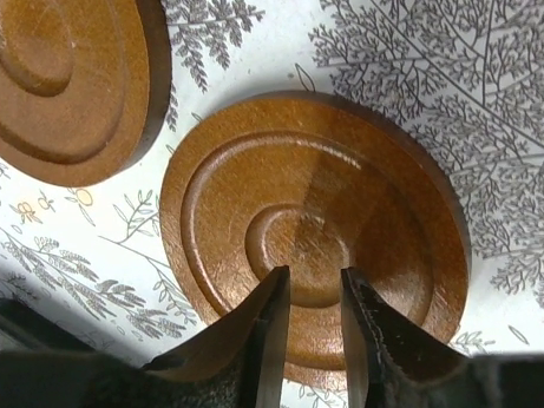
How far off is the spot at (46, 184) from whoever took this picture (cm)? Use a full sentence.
The spot at (46, 184) appears at a camera distance of 21.2cm.
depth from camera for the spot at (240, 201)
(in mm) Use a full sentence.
The camera is separated from the spot at (240, 201) by 156mm.
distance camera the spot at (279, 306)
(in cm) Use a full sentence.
The z-distance from the camera to the spot at (279, 306) is 11.1cm.
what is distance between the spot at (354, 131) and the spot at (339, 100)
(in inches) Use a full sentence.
The actual distance between the spot at (354, 131) and the spot at (339, 100) is close to 0.5in.
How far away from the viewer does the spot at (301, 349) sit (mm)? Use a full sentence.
Seen from the camera, the spot at (301, 349) lies at a depth of 167mm.
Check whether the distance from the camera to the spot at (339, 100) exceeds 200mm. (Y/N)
N.
